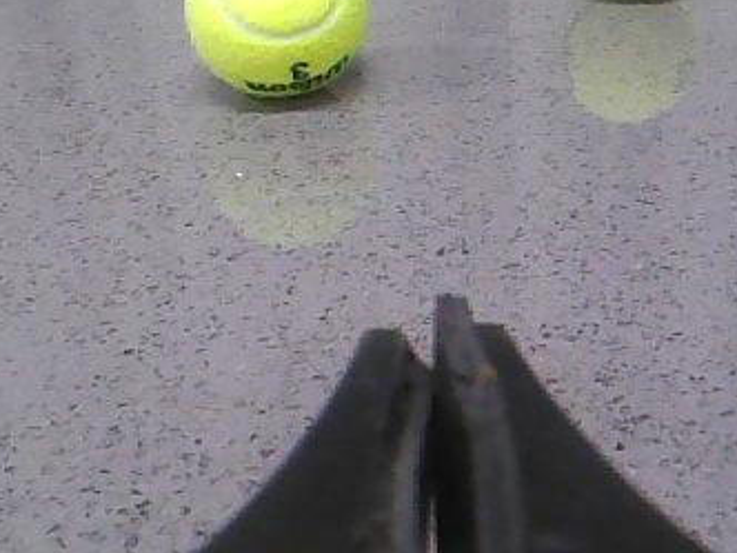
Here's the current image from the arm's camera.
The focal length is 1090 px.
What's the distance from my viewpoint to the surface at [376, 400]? The surface at [376, 400] sits about 0.099 m away.
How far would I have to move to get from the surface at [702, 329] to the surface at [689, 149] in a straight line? Just about 0.105 m.
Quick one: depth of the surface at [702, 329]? Its depth is about 0.265 m.
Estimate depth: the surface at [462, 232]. 0.315 m, roughly.
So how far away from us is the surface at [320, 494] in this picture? The camera is 0.083 m from the surface at [320, 494].
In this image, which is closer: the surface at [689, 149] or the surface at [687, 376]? Should be the surface at [687, 376].
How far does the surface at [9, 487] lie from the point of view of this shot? It's 0.240 m away.
